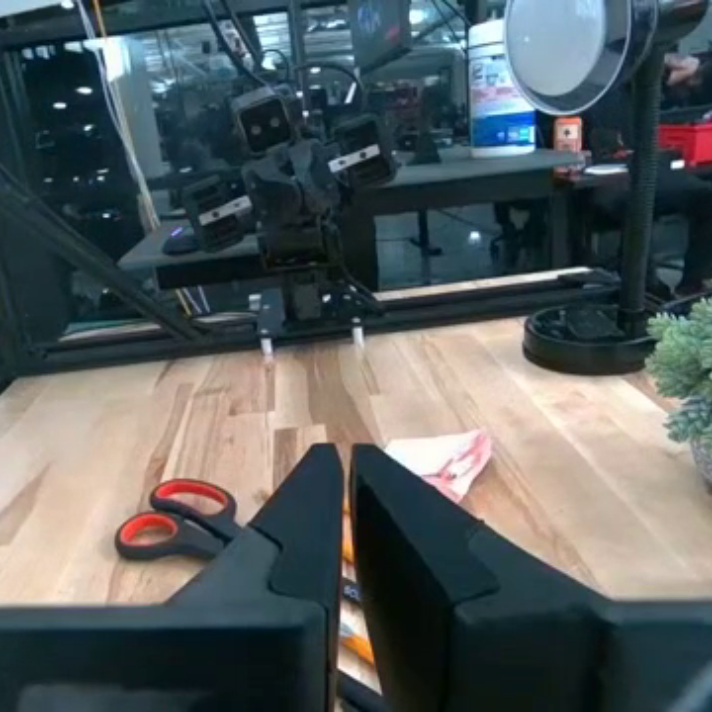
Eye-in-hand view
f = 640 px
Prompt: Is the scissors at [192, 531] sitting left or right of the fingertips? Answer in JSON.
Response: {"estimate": "left"}

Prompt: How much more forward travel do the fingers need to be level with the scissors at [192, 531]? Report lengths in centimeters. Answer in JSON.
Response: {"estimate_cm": 23.9}

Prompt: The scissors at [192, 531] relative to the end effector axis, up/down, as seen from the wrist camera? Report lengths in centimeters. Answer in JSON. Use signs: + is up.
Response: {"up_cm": -18.2}

